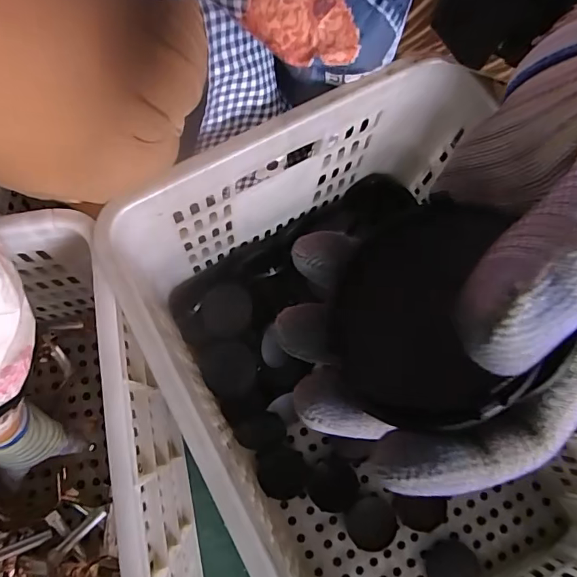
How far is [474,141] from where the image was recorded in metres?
0.172

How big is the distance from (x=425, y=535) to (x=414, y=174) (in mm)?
427

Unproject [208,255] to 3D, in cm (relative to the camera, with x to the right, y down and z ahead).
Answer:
(-9.5, -3.7, 53.0)

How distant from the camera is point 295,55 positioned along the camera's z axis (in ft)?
1.102

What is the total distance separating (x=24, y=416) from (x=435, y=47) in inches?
18.52

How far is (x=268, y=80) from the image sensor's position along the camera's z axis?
1.295ft

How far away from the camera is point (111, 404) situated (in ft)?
1.062

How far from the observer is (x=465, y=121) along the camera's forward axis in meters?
0.451

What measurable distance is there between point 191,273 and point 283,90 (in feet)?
0.784

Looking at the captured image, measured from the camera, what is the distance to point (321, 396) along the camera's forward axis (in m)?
0.143

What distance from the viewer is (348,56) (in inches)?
13.61

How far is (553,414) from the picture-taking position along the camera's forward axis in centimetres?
13.1

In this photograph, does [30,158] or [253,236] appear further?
[253,236]

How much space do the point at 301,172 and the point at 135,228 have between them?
184mm

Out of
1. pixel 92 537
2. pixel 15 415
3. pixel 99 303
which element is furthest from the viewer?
pixel 92 537

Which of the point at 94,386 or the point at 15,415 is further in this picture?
the point at 94,386

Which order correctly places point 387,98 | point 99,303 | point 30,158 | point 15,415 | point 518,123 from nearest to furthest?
point 518,123 < point 30,158 < point 99,303 < point 15,415 < point 387,98

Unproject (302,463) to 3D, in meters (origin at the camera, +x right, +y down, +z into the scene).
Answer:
(0.016, 0.219, 0.571)

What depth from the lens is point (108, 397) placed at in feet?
1.064

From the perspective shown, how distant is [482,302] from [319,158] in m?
0.396

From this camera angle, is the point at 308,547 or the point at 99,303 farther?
the point at 308,547

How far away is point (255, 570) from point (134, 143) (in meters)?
0.285

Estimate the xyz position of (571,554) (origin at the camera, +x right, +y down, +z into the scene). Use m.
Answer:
(0.318, 0.303, 0.541)
